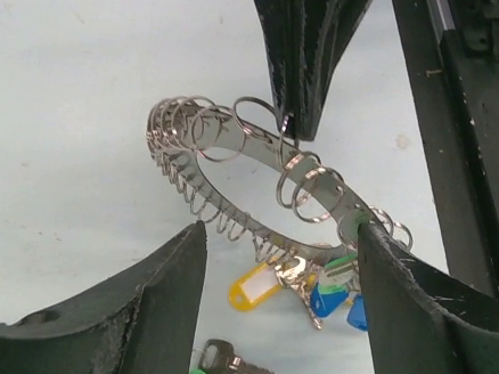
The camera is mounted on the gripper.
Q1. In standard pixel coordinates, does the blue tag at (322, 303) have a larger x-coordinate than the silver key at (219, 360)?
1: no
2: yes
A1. 2

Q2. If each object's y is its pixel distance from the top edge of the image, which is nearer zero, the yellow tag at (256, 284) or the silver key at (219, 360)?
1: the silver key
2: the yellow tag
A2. 2

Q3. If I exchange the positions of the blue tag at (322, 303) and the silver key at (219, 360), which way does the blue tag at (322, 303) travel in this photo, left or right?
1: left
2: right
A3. 1

